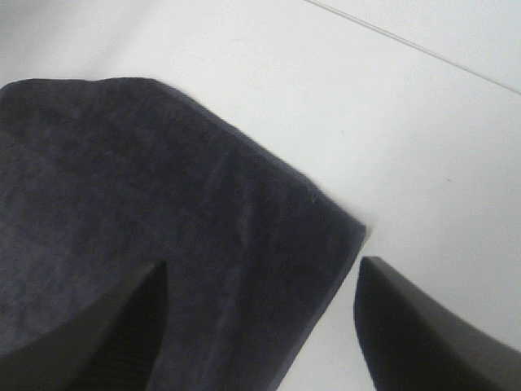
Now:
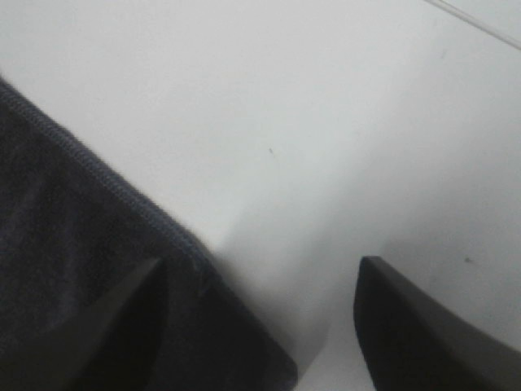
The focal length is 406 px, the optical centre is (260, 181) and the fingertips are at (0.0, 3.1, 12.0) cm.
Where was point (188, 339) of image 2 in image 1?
[308, 224]
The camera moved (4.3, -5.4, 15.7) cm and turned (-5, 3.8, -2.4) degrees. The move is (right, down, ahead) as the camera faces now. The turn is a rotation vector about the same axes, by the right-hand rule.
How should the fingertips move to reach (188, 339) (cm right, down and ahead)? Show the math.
In image 1: (308, 224)
Lens distortion: small
Corrected for the turn = (308, 224) rotated by (5, -3.8, 2.4) degrees = (280, 190)
Parallax in y = 190 − 339 = -149 px
Pixels from centre = 190 − 181 = 9 px
Depth = (focal length × move down − pixels from centre × move ahead) / parallax = (406 × (-5.4) − 9 × 15.7) / (-149) = (-2192.4 − 141.3) / (-149) = -2333.7 / (-149) = 15.7 cm
Right of the camera = (x − centre x) × depth / focal length = (188 − 260) × 15.7 / 406 = -2.8 cm
Down from the camera = (y − centre y) × depth / focal length = (339 − 181) × 15.7 / 406 = 6.1 cm
Offset = (right, down, depth) − fingertips = (-2.8, 6.1, 15.7) − (0.0, 3.1, 12.0) = (-2.8, 3.0, 3.7) cm
Between the fingers? no
